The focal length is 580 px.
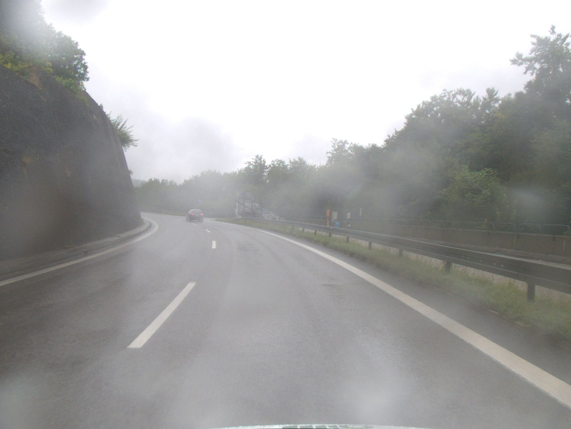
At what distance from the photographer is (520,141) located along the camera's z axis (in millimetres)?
45956

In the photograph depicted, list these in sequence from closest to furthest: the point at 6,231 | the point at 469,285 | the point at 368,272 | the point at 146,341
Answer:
the point at 146,341
the point at 469,285
the point at 368,272
the point at 6,231

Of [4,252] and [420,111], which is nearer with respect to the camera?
[4,252]

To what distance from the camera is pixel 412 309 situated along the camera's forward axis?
9.34 meters

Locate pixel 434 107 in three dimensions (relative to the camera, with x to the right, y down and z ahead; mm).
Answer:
(17663, -12026, 67643)

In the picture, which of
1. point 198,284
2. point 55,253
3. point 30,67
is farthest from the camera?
point 30,67

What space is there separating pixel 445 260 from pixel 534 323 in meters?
6.12

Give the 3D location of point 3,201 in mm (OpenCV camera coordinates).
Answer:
(-7968, -346, 16447)

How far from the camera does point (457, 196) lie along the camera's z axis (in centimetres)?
3567

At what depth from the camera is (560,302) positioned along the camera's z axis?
8.41 meters

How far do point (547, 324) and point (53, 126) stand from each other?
859 inches

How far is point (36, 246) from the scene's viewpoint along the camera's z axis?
18.4 m

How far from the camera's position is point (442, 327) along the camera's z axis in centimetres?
777

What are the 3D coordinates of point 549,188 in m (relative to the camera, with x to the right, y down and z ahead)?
(15.79, -1.50, 34.15)

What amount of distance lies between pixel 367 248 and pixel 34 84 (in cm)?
1450

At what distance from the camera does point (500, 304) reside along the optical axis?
8646 millimetres

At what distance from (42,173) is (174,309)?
14042mm

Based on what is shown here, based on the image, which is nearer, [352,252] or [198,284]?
[198,284]

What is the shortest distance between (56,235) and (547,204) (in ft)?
81.6

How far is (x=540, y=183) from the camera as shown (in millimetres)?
34565

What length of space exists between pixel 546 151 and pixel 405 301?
26.1 meters

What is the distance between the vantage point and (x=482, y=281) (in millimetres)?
10990
